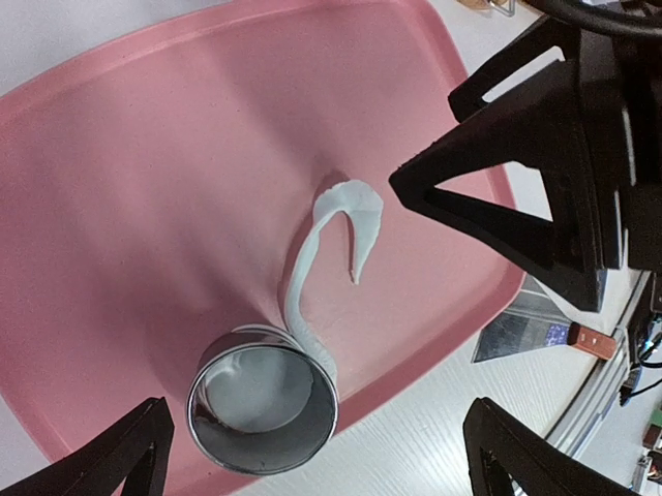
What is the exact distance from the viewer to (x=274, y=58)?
160 mm

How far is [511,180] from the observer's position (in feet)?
0.743

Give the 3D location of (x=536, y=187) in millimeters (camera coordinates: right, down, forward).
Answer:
(167, -42, 238)

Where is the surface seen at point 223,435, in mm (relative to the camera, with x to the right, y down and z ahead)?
(-46, 90, 142)

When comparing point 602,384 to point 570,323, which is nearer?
point 570,323

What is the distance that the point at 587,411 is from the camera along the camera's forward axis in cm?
28.3

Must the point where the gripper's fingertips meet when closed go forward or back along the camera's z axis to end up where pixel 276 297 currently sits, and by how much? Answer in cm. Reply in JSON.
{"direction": "forward", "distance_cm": 7.2}

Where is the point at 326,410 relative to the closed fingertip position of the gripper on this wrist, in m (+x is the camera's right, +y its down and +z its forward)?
(0.001, 0.021, 0.047)

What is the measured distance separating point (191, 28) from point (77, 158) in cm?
8.3

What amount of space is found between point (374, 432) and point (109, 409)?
0.149 metres

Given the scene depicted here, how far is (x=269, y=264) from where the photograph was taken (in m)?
0.163

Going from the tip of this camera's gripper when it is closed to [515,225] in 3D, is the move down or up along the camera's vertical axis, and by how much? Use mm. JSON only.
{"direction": "up", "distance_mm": 57}

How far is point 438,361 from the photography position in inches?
7.45

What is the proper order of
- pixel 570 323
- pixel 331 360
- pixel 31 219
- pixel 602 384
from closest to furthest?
pixel 31 219 < pixel 331 360 < pixel 570 323 < pixel 602 384

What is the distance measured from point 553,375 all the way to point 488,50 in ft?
0.940

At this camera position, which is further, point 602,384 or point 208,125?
point 602,384

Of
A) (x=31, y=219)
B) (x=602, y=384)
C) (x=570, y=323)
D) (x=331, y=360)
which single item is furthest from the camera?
(x=602, y=384)

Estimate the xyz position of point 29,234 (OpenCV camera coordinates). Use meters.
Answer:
(-0.133, -0.003, 0.121)

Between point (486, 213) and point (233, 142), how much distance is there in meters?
0.113

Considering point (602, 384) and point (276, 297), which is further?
point (602, 384)

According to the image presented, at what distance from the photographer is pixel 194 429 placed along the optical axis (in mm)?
121

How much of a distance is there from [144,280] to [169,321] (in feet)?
0.072

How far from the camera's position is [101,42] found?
13.0 cm

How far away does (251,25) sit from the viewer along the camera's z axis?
15.5 centimetres

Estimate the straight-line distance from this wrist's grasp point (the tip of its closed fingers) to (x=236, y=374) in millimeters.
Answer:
74

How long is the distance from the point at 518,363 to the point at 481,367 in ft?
0.154

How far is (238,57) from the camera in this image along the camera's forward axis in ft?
0.504
